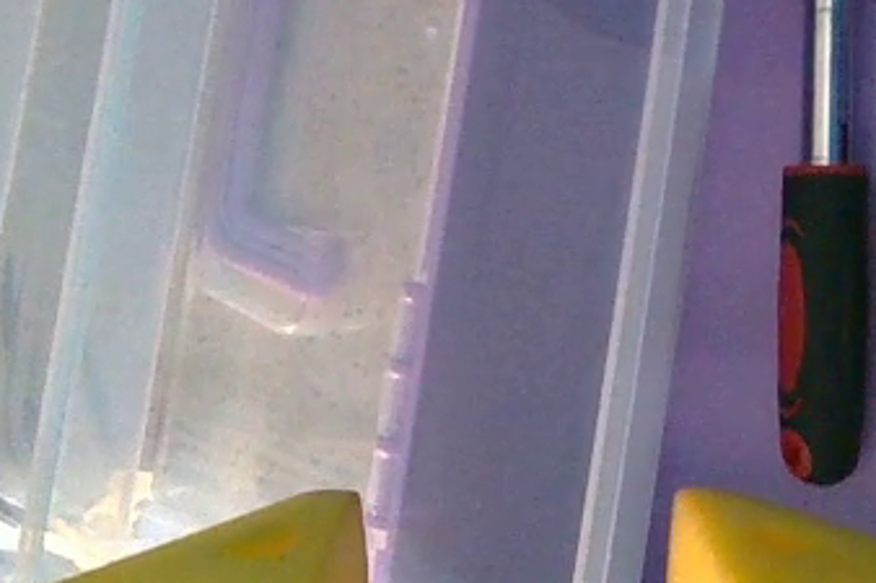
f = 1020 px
If the red-gripped ratchet at [825, 312] is nudged a bit to the left in the camera view, does the horizontal gap between it and the purple handle at [250, 86] shrink?
yes
Is the claim 'the purple handle at [250, 86] is nearer the camera than the red-gripped ratchet at [825, 312]' false?
yes
Rotating the picture 90 degrees counterclockwise, which would sit farther right, the red-gripped ratchet at [825, 312] or the purple handle at [250, 86]?
the red-gripped ratchet
Treating the picture as a map oriented with north at the top, which is further south: the purple handle at [250, 86] or the red-gripped ratchet at [825, 312]?
the red-gripped ratchet
If the purple handle at [250, 86] were moved to the opposite side of the gripper, would it then be to the right of the gripper from the camera's view?
yes
